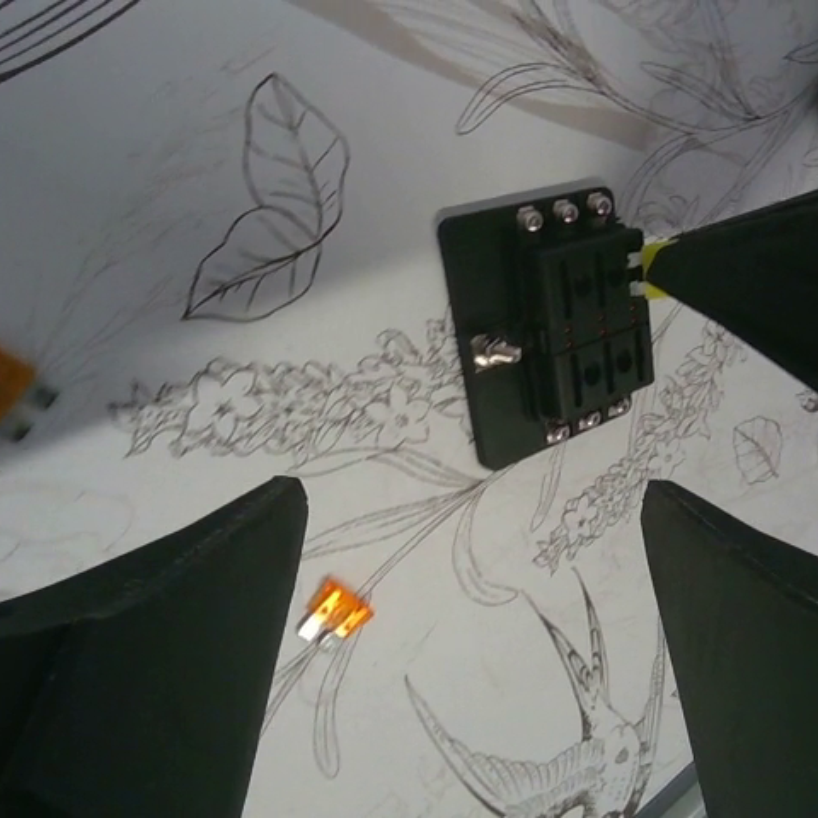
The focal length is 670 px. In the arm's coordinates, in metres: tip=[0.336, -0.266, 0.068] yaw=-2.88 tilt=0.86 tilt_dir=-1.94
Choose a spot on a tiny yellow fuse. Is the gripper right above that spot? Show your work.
Tiny yellow fuse: pixel (339, 612)
Spot straight below the gripper: (341, 433)
Error right in the picture ≈ -0.003 m
Error up in the picture ≈ -0.058 m
Picture right, in the arm's axes = (cos(yaw), sin(yaw)) = (cos(-2.88), sin(-2.88)) = (-0.966, -0.259)
Picture up, in the arm's axes = (-sin(yaw), cos(yaw)) = (0.259, -0.966)
Move = error right × picture right + error up × picture up = -0.003 × (-0.966, -0.259) + (-0.058) × (0.259, -0.966) = (-0.012, 0.057) m
Target = tip + move = (0.336, -0.266) + (-0.012, 0.057) = (0.324, -0.209) m
Distance to move = √((-0.012)² + 0.057²) = 0.058 m
Lined up (within 0.02 m)? 0.058 ≥ 0.02, so no
